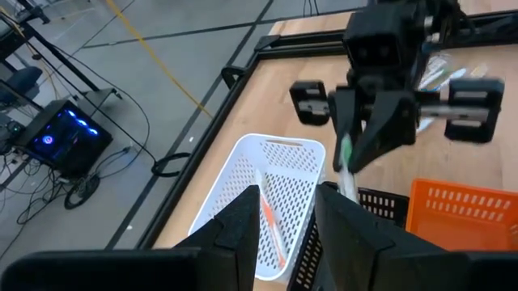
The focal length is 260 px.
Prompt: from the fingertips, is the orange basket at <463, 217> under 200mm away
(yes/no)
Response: no

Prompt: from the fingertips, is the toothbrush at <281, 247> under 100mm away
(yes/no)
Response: no

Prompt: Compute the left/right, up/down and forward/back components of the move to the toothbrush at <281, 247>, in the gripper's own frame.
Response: 18mm to the right, then 208mm down, then 208mm forward

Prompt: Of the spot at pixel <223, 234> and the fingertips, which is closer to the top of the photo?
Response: the fingertips

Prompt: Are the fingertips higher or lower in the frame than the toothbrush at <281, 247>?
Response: higher

